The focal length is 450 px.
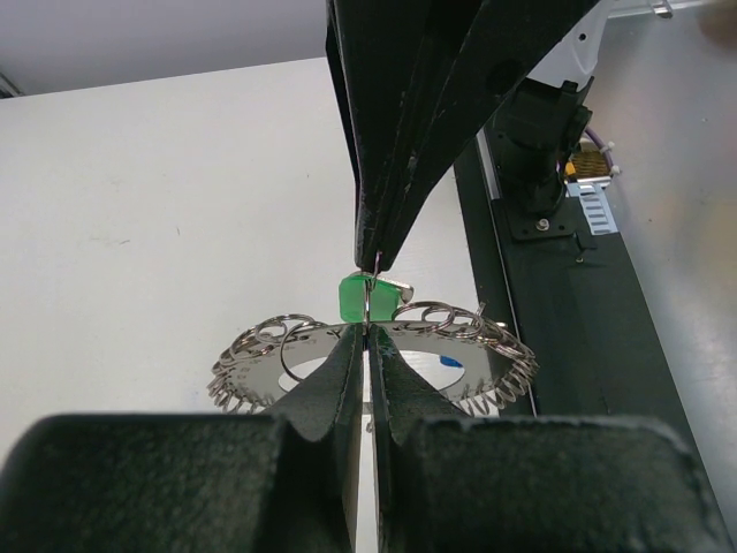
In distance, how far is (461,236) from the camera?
520 millimetres

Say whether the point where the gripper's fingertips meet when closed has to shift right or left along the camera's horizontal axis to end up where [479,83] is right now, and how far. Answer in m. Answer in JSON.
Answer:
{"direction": "right", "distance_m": 0.027}

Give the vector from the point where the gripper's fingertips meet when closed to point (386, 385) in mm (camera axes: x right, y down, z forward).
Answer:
(5, 4, -55)

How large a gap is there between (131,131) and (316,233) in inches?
13.22

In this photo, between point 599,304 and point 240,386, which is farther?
point 599,304

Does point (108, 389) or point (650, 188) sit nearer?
point (108, 389)

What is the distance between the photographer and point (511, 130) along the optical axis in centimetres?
44.9

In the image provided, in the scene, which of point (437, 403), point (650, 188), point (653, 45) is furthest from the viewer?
point (653, 45)

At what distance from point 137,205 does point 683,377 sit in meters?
0.648

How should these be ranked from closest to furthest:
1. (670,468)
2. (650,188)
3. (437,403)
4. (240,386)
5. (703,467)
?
(670,468), (437,403), (240,386), (703,467), (650,188)

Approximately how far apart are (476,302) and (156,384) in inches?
13.74

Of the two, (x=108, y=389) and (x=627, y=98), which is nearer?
(x=108, y=389)

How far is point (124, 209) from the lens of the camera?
1.898 ft

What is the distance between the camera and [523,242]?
1.655ft

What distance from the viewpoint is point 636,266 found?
0.482 m

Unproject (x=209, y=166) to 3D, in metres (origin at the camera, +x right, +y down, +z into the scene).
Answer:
(-0.215, -0.155, 0.598)

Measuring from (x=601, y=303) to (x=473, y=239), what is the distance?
151 mm

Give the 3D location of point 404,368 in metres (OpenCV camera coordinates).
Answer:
(0.008, 0.020, 0.106)

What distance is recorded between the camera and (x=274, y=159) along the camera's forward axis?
0.593 m

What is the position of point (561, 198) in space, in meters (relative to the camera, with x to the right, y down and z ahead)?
(0.218, -0.097, 0.514)

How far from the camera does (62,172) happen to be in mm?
618

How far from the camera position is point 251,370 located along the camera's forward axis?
0.678 feet

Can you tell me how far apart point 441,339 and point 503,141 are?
0.391 metres

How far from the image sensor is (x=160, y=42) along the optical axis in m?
0.695

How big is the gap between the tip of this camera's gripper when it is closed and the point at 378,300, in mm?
32

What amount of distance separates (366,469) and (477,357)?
0.356 ft

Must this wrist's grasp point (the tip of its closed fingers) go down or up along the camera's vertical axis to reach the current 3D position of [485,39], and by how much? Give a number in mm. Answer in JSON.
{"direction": "up", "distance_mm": 69}
